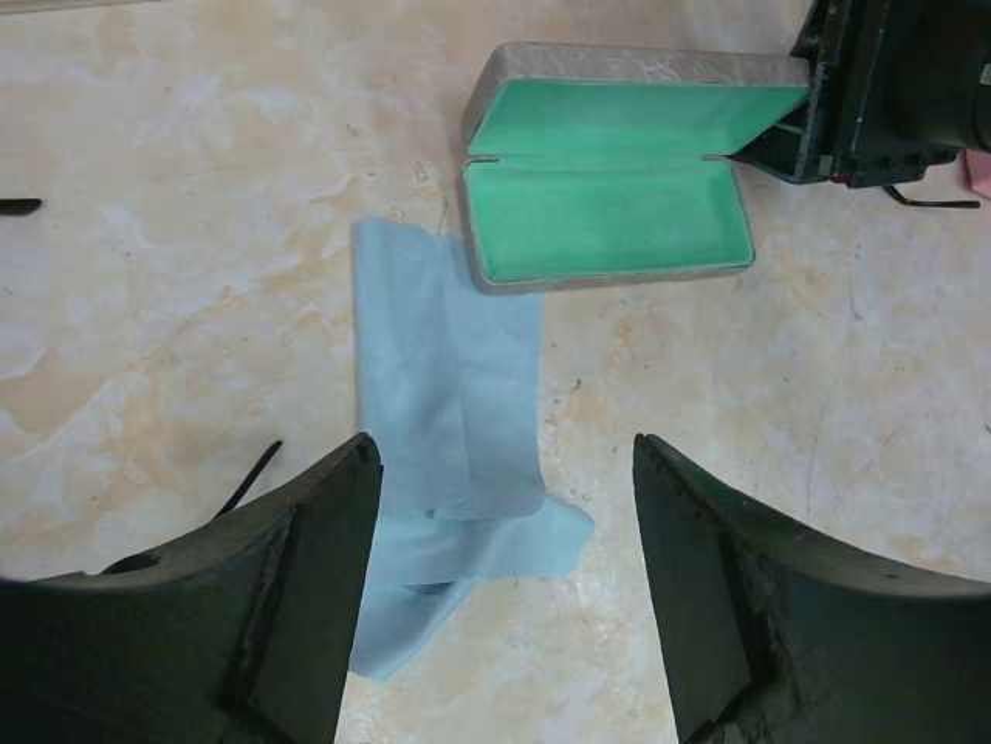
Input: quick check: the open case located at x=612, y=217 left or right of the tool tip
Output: right
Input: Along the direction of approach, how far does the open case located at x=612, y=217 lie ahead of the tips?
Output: 19.4 cm
